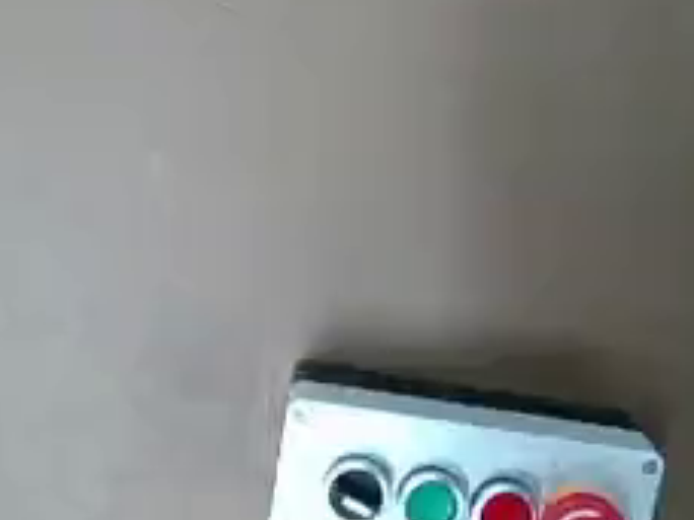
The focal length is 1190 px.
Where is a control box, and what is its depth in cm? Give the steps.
Pixel: (421, 475)
Edges: (282, 453), (654, 513)
Size in pixels = sqrt((654 - 282)^2 + (513 - 453)^2) = 377 px
Real size ≈ 17.0 cm
Distance from the camera = focal length * real size / size in pixels = 1190 * 17.0 / 377 = 53.7 cm
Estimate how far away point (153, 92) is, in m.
0.55
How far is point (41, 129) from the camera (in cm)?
55.0
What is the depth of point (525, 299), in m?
0.57
